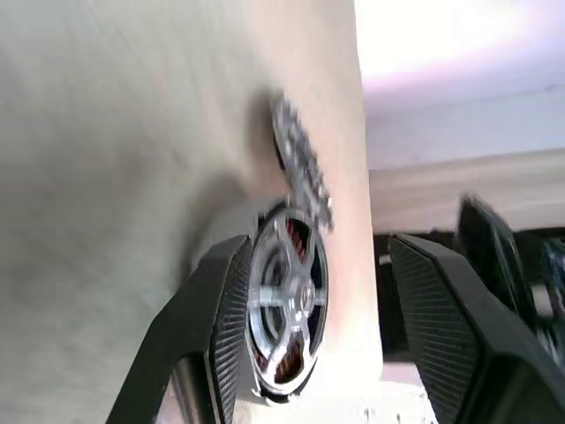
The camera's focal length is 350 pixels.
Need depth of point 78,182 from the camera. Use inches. 3.7 inches
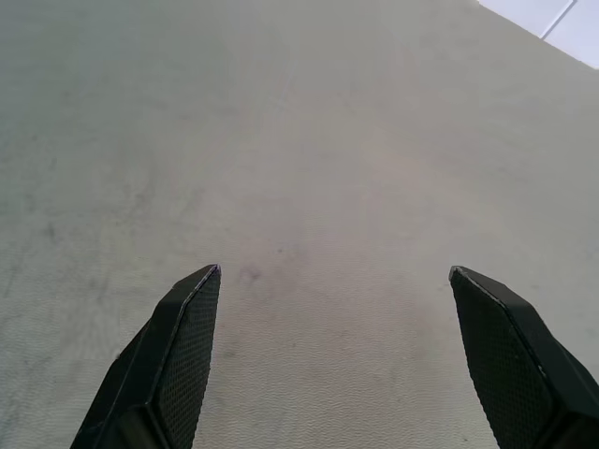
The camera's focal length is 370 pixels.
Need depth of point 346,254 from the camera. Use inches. 6.8 inches
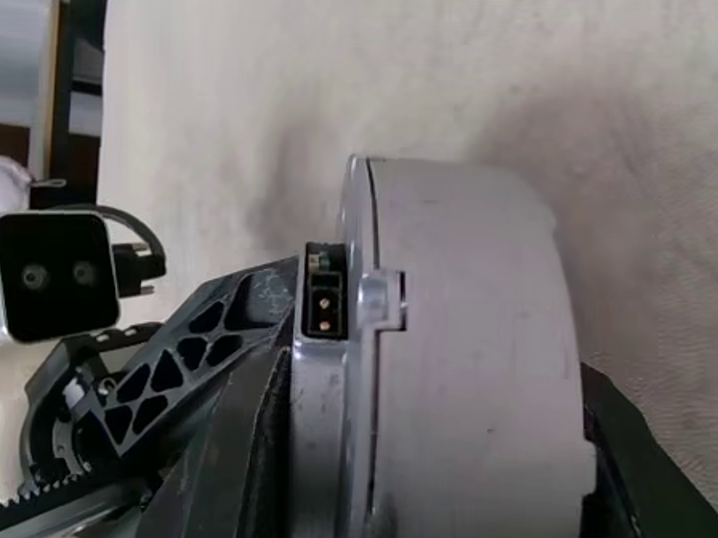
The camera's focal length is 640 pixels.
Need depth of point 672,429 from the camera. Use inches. 4.1 inches
